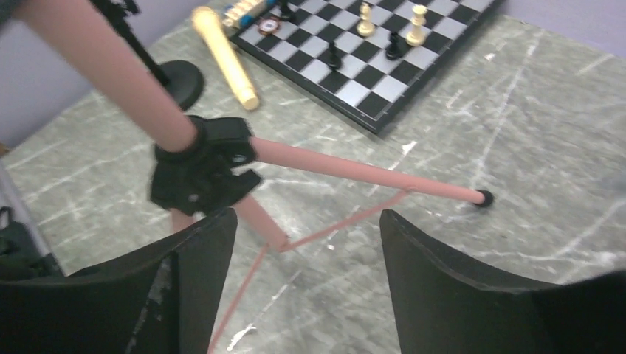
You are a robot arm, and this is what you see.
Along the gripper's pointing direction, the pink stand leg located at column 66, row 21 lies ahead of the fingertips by 0.6 inches.
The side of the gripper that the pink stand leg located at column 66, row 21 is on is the left.
